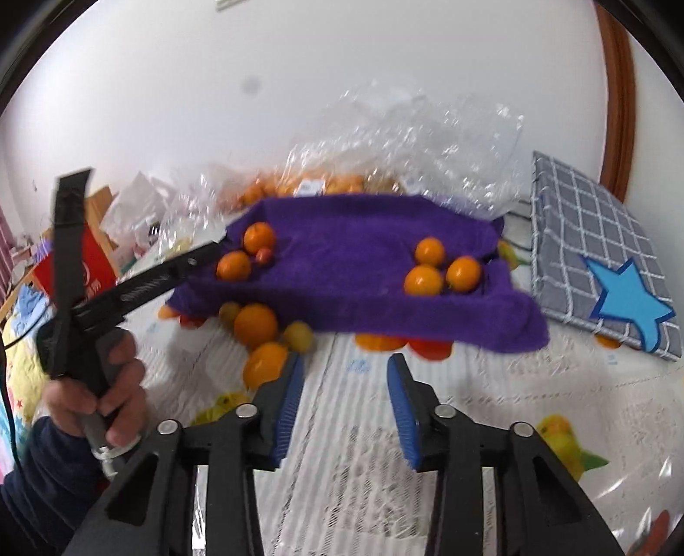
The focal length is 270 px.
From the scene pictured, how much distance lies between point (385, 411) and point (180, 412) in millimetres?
169

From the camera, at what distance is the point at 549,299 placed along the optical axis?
0.194 metres

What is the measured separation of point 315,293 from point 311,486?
148mm

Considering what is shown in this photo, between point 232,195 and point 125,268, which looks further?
point 125,268

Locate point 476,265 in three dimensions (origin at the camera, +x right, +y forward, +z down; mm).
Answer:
(127, 231, -13)

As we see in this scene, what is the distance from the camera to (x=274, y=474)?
137 mm

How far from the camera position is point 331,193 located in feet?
1.260

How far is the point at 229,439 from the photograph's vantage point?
0.059 m

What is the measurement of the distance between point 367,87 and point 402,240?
0.334 meters

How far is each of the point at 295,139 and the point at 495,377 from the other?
0.493m

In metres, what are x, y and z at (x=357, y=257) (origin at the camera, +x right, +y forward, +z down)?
(0.018, 0.305, -0.023)

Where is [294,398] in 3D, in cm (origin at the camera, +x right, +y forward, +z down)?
(-1.8, 9.1, 4.5)

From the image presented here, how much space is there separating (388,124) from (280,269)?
0.321m

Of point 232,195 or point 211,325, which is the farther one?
point 232,195

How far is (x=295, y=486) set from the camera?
12.9 cm

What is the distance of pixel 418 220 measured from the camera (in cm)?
35.0

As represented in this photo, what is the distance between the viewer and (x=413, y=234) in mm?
330

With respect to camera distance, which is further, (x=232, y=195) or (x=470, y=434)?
(x=232, y=195)

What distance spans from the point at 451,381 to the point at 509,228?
0.265 m

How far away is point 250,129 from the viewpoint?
1.660 feet

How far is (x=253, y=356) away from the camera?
0.186m

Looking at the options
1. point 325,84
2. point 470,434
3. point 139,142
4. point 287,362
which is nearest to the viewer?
point 470,434

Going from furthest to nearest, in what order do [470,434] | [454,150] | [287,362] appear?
[454,150], [287,362], [470,434]
